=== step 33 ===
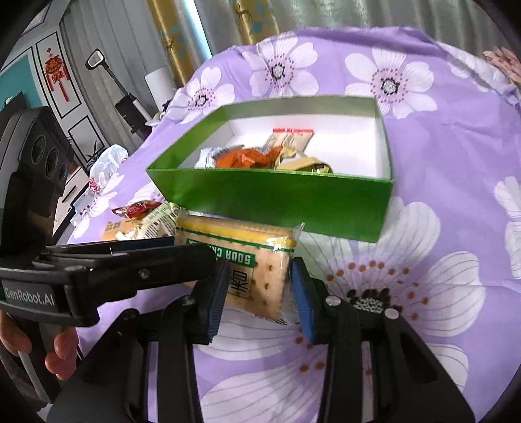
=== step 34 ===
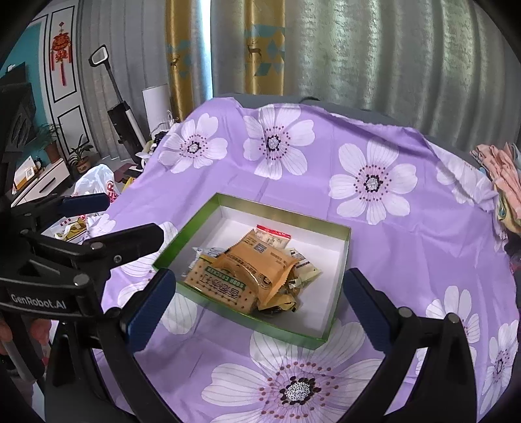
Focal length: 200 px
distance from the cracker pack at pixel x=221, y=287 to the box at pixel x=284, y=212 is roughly 7 in
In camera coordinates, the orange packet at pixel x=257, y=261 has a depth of 10 in.
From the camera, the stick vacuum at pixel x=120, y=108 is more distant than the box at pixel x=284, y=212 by 23 in.
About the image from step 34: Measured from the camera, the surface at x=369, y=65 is 23 in away.
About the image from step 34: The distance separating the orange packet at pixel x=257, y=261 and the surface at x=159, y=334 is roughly 8 in.
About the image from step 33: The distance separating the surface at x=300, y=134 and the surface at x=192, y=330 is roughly 12 in.
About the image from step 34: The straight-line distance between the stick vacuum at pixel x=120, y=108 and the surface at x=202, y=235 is 48 in.
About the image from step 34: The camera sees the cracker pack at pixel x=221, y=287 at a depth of 10 in.
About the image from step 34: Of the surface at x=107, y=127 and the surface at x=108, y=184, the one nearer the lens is the surface at x=108, y=184.
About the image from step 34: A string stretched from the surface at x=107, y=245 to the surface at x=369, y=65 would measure 39 in.
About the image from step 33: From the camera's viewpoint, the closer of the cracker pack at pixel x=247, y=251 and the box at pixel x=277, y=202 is the cracker pack.
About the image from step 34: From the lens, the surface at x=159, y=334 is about 10 in away.
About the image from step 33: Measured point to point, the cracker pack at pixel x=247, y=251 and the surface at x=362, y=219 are 4 in apart.
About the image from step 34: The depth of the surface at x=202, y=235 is 15 in.
